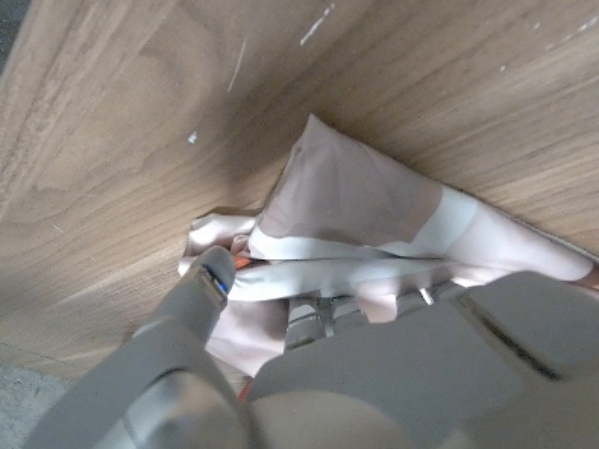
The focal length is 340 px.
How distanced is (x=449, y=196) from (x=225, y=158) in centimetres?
8.1

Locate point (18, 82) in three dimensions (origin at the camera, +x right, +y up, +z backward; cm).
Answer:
(-9.6, 4.4, -11.7)

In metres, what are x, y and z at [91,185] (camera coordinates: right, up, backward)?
(-0.092, 0.015, -0.150)

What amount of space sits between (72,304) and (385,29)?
0.887ft

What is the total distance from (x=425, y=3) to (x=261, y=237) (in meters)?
0.085

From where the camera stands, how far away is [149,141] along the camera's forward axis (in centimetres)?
12.7

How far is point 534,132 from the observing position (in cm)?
10.2

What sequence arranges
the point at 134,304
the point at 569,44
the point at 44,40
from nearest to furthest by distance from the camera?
the point at 569,44 → the point at 44,40 → the point at 134,304

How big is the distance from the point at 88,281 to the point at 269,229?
157 millimetres

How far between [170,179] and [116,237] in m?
0.061

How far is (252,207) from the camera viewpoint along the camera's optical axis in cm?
13.8

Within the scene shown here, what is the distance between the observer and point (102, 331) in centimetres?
28.1

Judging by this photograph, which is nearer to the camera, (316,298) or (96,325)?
(316,298)

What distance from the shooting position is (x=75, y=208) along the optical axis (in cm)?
16.4

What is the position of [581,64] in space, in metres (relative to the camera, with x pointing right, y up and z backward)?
(0.072, 0.037, -0.087)

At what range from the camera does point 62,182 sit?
0.151 meters

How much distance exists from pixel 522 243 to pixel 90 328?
0.310m

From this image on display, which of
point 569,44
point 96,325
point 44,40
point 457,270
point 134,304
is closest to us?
point 569,44

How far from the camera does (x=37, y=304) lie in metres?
0.260

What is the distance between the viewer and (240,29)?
9.4 centimetres

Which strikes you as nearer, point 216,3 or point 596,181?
point 216,3

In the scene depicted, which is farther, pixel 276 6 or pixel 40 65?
pixel 40 65

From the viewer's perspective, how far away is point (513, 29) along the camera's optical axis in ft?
0.276
